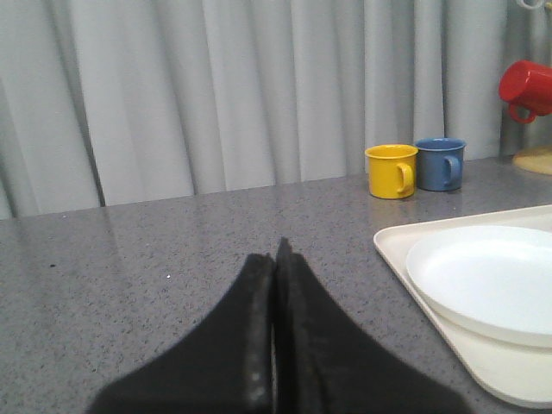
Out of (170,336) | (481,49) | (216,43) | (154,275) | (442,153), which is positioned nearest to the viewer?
(170,336)

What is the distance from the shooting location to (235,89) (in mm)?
710

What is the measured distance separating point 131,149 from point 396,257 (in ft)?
1.543

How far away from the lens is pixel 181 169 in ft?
2.419

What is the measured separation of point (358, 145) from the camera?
78.8cm

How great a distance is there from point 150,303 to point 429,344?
0.888 ft

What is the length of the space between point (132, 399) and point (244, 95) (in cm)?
68.7

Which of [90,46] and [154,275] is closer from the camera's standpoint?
[154,275]

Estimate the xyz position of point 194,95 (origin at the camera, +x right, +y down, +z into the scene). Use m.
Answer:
(-0.139, -0.157, 0.719)

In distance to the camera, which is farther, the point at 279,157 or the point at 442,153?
the point at 279,157

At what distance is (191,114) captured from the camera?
0.729 m

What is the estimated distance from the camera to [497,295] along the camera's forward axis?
391 mm

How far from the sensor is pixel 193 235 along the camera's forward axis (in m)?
0.589

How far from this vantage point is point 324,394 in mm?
60

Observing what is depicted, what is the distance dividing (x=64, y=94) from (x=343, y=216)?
0.485m

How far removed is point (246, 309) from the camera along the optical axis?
0.284 ft

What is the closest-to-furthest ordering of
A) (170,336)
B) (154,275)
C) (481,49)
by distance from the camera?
(170,336)
(154,275)
(481,49)

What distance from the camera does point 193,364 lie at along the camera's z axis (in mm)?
65

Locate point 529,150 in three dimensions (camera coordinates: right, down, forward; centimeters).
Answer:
(47.0, -7.0, 79.5)

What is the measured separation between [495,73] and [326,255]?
504mm

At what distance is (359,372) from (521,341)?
0.319m

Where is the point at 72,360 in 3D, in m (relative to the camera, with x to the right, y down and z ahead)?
(-0.174, 0.148, 0.364)

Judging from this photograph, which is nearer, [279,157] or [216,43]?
[216,43]
